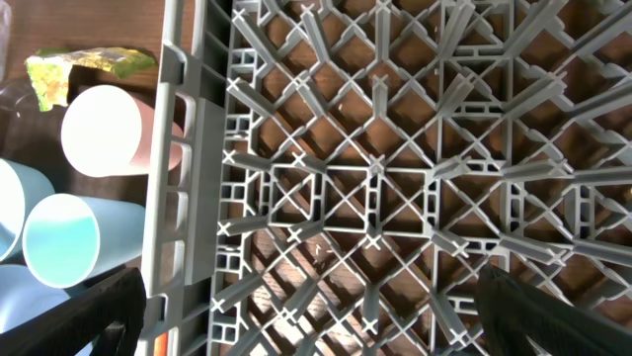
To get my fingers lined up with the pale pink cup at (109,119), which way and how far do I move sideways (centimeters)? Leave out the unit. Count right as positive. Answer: -17.0
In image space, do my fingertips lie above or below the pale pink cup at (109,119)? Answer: below
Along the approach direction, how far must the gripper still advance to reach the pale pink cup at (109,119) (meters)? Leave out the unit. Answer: 0.187
